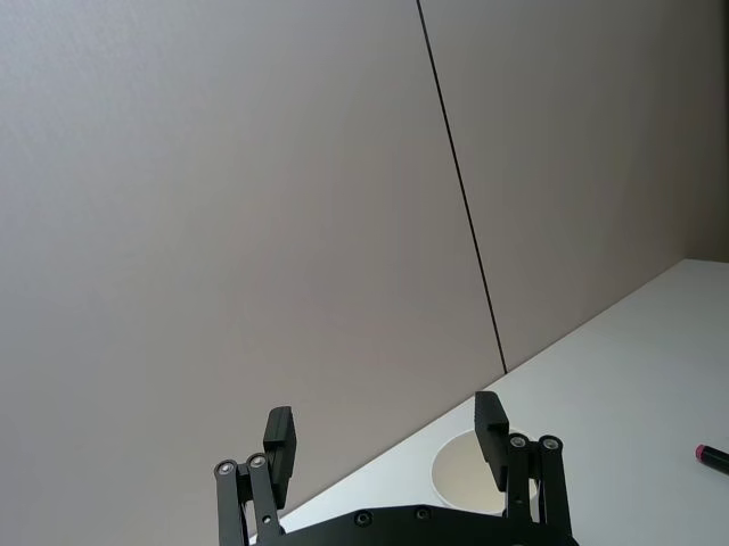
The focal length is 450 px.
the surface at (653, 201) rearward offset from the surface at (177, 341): 304 millimeters
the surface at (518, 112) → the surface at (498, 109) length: 36 millimeters
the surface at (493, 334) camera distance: 659 millimeters
